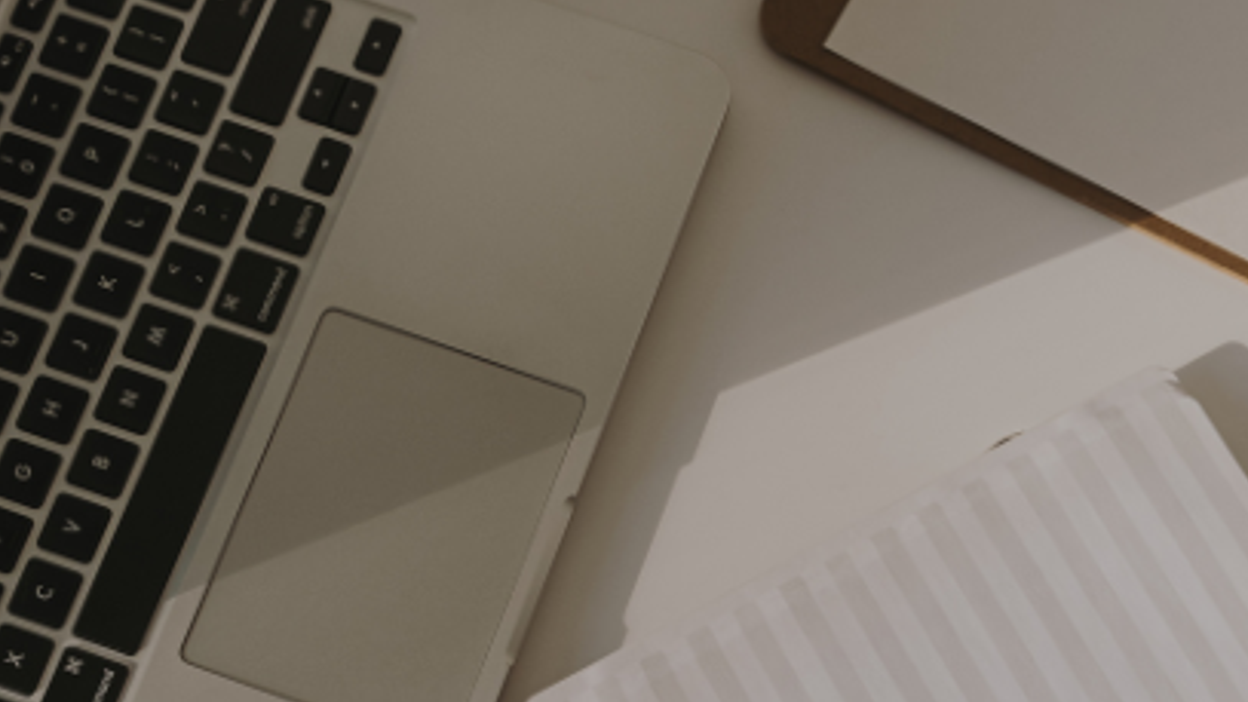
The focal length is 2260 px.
Query: What distance separates the shift key at (280, 56) from the camera in m?
Result: about 0.640 m
Query: Estimate the distance from the camera to the spacebar key at (170, 492). Answer in m.
Result: about 0.626 m
Query: Distance between the spot at (188, 400) and the spot at (777, 240) please
Answer in m.
Result: about 0.175 m
Query: Depth estimate for the spot at (777, 240), please. Answer in m.
Result: about 0.661 m
Query: how far between the spot at (758, 167) and the shift key at (280, 56)
Answer in m.
Result: about 0.140 m
Query: how far away is the spot at (752, 636) from the spacebar key at (170, 492)
Answer in m.
Result: about 0.166 m
